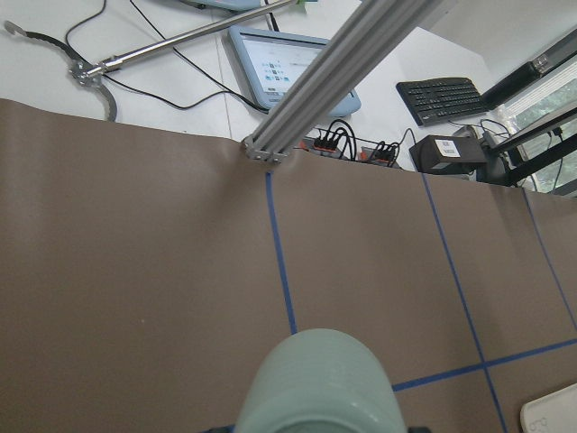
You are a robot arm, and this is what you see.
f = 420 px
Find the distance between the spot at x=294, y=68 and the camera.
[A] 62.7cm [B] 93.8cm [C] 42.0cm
B

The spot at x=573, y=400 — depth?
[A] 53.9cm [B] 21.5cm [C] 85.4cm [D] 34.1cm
C

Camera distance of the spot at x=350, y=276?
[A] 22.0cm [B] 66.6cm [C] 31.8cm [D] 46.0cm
B

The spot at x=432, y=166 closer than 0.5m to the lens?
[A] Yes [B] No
B

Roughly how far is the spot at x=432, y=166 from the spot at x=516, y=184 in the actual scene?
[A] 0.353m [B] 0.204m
A

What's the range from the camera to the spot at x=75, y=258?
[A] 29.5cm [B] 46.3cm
B

